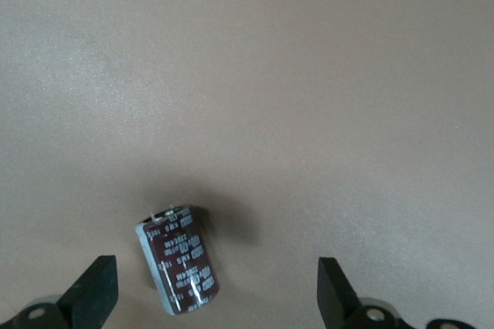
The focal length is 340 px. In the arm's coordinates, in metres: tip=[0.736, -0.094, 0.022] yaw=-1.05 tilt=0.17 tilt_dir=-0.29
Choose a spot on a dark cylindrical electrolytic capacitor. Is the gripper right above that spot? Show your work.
Dark cylindrical electrolytic capacitor: at (172, 242)
Going straight down, the gripper lands at: (216, 270)
Error right in the image: about -0.021 m
Error up in the image: about 0.018 m
Image right, in the arm's axes = (cos(yaw), sin(yaw)) = (cos(-1.05), sin(-1.05)) = (0.498, -0.867)
Image up, in the arm's axes = (-sin(yaw), cos(yaw)) = (0.867, 0.498)
Move = error right * image right + error up * image up = -0.021 * (0.498, -0.867) + 0.018 * (0.867, 0.498) = (0.005, 0.027) m
Target = tip + move = (0.736, -0.094) + (0.005, 0.027) = (0.741, -0.067) m
Distance to move = sqrt(0.005^2 + 0.027^2) = 0.027 m
Lined up (within 0.02 m)? 0.027 >= 0.02, so no
